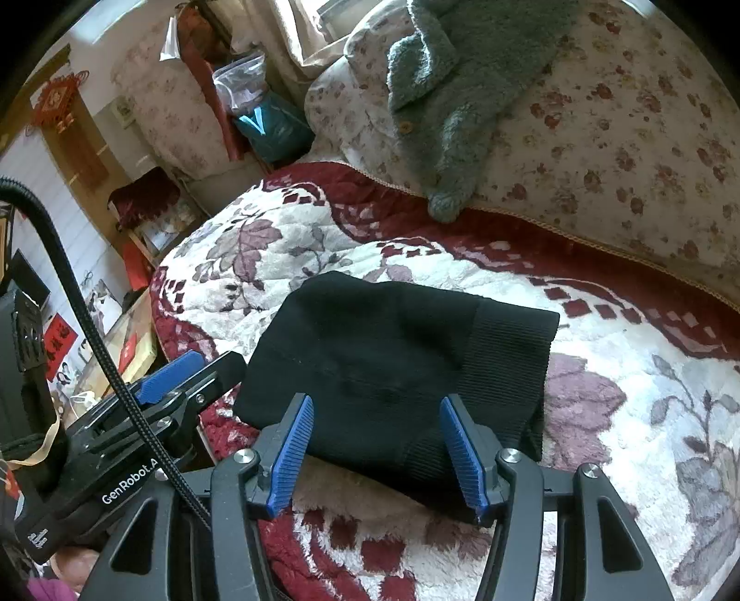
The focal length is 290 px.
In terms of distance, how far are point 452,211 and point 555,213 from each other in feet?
0.507

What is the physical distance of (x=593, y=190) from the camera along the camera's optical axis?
9.72 inches

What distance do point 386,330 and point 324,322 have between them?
0.056 meters

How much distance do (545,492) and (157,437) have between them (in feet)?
0.424

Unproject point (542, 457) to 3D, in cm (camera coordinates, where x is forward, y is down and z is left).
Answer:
(14.7, 8.4, -11.0)

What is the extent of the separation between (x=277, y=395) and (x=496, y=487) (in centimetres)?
17.3

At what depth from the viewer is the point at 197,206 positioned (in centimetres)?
116.8

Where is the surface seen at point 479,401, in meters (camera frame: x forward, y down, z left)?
(0.141, 0.039, -0.057)

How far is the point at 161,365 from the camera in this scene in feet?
1.730

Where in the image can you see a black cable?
(88,326)

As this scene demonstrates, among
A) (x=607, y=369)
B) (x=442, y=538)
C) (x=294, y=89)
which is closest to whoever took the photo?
(x=442, y=538)

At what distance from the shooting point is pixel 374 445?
5.93 inches

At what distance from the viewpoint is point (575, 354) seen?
0.623 ft

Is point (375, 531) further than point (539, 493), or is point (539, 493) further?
point (375, 531)

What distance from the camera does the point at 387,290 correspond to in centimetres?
21.7

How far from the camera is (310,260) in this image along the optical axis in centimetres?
46.4

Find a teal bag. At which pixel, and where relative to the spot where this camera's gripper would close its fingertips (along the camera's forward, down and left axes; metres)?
(273, 124), offset (0.585, -0.699, 0.325)

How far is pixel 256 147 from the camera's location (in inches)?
31.52

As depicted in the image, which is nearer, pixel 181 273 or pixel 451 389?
pixel 451 389
